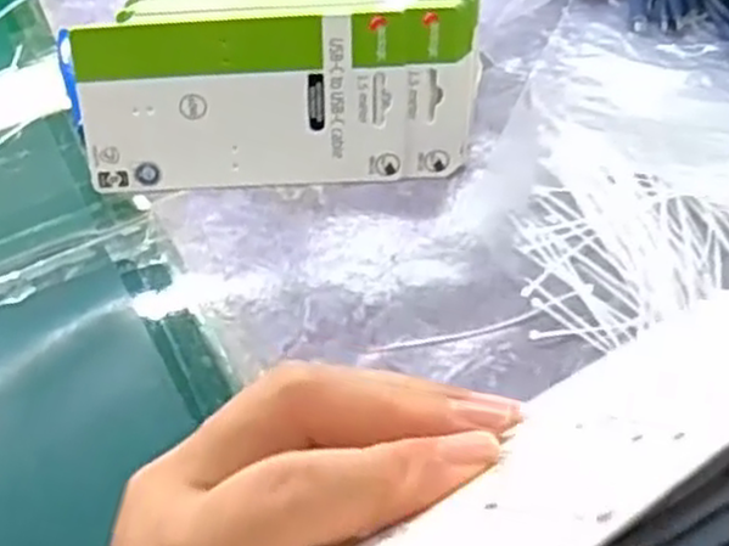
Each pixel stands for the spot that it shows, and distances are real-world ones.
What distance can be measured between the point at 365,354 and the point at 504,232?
0.341 feet

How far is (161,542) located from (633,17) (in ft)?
1.657

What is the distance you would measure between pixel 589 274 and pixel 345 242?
0.130m

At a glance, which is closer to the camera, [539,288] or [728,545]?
[728,545]

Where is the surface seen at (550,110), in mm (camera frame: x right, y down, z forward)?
(107, -95, 528)

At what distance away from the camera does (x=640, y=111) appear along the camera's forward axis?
0.524 metres

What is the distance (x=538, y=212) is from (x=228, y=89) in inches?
7.22

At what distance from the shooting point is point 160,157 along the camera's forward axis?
0.505 meters

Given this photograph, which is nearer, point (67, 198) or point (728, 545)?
point (728, 545)

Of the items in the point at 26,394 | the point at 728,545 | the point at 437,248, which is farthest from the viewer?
the point at 437,248

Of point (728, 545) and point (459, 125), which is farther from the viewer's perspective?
point (459, 125)

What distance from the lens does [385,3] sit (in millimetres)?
470

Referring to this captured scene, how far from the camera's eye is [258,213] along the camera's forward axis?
50.9cm

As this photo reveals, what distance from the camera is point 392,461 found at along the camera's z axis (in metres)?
0.195

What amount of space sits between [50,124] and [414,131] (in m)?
0.228

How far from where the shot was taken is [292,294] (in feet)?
1.565

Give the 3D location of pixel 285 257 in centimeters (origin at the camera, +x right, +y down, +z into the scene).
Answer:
(-4.4, -0.9, 49.1)

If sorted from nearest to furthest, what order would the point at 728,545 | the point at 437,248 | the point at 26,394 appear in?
1. the point at 728,545
2. the point at 26,394
3. the point at 437,248

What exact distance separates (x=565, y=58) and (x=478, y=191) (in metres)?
0.102

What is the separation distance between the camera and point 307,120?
50.0 cm

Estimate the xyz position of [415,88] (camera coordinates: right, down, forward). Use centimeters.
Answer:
(2.8, -10.3, 49.5)

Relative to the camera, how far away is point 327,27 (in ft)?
1.548

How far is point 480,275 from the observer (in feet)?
1.578
